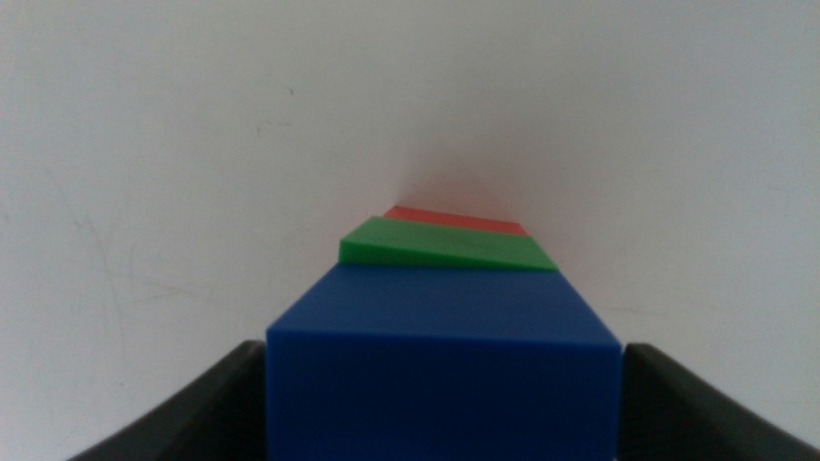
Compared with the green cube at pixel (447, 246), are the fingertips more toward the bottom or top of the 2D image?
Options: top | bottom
bottom
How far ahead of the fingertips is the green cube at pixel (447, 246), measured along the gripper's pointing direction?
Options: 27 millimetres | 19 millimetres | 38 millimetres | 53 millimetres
53 millimetres
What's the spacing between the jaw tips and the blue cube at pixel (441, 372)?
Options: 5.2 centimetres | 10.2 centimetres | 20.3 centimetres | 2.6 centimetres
2.6 centimetres
